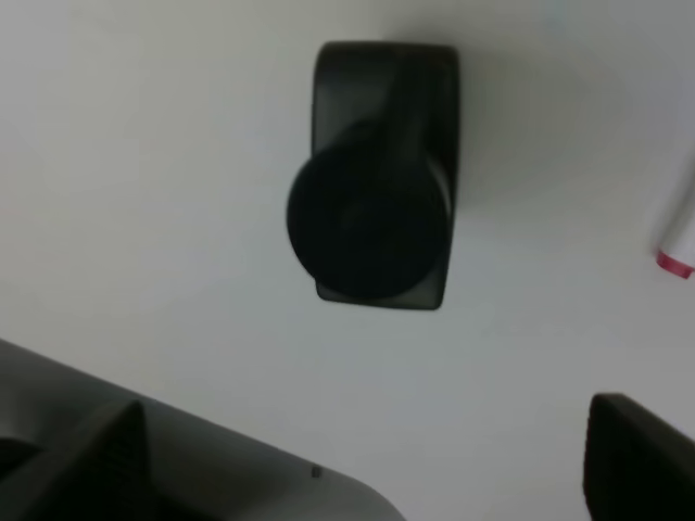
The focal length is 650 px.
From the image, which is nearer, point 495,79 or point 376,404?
point 495,79

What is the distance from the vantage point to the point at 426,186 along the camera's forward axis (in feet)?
0.458

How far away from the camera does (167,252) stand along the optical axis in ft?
0.973

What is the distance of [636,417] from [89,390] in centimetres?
29.1

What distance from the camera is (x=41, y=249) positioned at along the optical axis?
303 mm

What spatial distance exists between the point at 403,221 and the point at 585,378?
0.620ft

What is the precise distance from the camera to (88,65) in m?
0.273

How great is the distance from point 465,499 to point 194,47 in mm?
240

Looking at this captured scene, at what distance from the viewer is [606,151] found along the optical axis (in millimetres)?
262

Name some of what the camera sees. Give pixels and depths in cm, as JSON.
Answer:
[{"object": "dark boxy pump bottle", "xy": [379, 216], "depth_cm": 14.1}]

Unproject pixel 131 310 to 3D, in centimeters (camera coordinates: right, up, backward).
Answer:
(-10.0, -2.1, -30.8)

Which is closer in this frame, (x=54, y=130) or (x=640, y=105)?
(x=640, y=105)

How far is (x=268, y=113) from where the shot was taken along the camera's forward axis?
0.892ft

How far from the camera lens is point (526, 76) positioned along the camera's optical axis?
0.842 ft

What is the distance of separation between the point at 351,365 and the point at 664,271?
0.459 feet

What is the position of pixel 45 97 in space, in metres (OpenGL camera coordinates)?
(-0.126, 0.071, -0.279)

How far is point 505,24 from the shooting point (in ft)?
0.825

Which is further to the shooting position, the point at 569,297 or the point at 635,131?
the point at 569,297
